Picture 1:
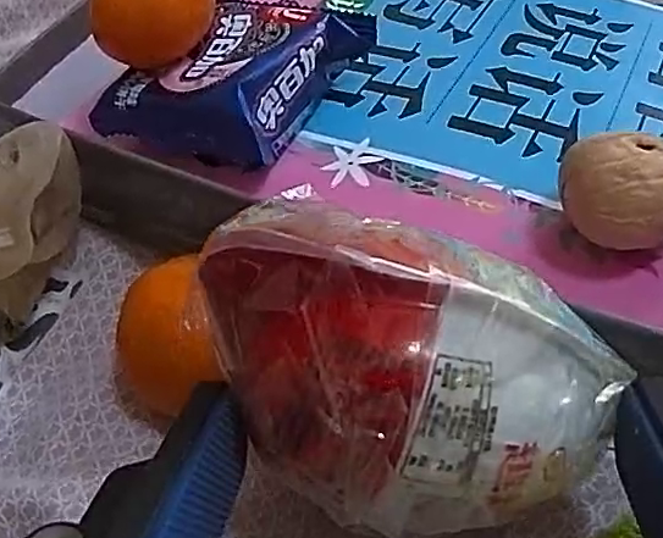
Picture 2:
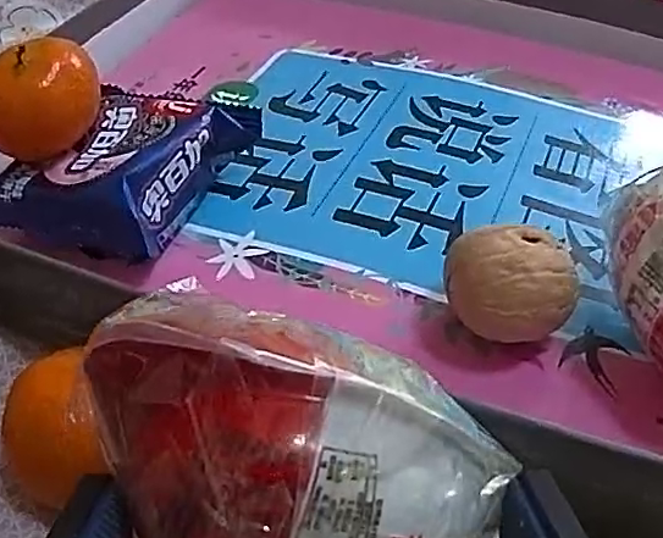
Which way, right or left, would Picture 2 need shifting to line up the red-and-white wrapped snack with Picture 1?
Right.

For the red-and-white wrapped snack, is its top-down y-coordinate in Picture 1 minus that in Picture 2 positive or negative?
Negative.

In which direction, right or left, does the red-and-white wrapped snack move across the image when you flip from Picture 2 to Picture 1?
Right.

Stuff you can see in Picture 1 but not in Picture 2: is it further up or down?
Down.

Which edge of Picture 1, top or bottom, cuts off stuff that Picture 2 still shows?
Top.

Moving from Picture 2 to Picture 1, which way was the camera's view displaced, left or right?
Left.

